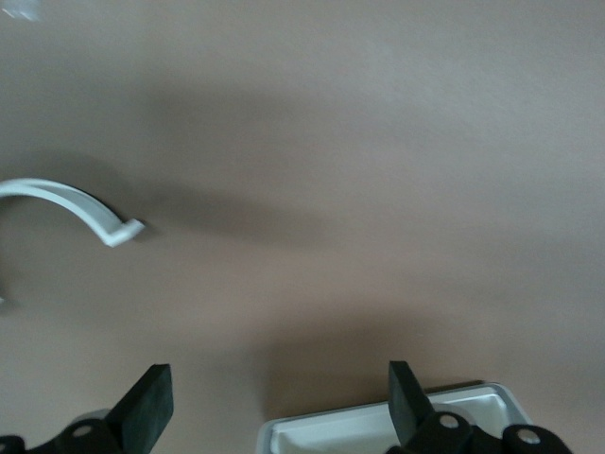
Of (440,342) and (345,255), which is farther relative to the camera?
(440,342)

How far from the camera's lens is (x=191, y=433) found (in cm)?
43.6

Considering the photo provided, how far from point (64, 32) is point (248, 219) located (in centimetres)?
20.3

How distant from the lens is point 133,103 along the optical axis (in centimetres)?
29.9

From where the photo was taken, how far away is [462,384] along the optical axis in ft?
1.363

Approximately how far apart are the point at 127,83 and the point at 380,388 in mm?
395

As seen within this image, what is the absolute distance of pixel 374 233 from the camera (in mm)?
345

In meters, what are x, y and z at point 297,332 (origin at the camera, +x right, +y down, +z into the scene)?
(-0.009, 0.106, 0.385)

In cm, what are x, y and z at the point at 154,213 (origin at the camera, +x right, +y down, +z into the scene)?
(-13.8, -1.6, 33.4)

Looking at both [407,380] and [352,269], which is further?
[352,269]

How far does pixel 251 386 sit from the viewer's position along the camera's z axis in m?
0.410

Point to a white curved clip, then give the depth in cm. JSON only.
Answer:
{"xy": [71, 200], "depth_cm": 30.9}

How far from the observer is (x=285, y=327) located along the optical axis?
382 millimetres

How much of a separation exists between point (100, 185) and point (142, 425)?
259 millimetres

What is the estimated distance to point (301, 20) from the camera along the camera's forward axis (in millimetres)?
280

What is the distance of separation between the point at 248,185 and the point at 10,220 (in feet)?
0.729

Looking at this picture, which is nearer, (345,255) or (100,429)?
(100,429)

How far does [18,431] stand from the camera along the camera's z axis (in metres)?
0.429
